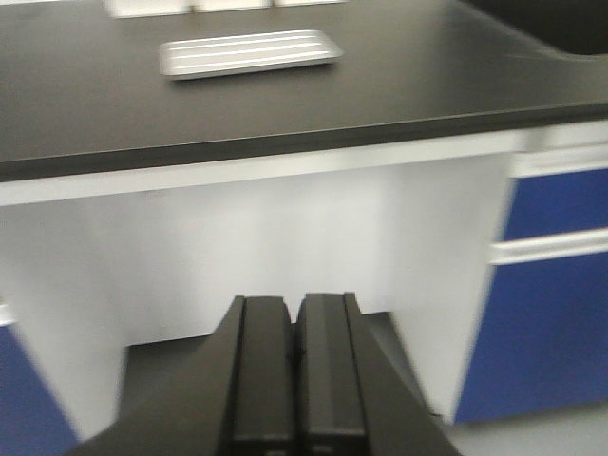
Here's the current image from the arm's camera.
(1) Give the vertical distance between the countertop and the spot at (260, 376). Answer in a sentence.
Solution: It's 151 mm up.
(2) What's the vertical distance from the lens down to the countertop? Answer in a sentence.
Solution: The camera is at 231 mm.
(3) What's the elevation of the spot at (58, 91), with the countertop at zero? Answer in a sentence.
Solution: Its height is 0 mm.
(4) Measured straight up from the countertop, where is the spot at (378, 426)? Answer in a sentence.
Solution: It's 160 mm up.
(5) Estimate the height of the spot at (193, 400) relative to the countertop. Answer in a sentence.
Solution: It's 161 mm up.
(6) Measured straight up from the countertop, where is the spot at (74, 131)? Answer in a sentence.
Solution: It's 0 mm up.
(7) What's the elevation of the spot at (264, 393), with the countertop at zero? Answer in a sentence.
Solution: It's 152 mm up.
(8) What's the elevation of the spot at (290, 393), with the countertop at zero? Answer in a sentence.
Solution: Its height is 152 mm.
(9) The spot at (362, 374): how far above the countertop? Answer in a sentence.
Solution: It's 155 mm up.
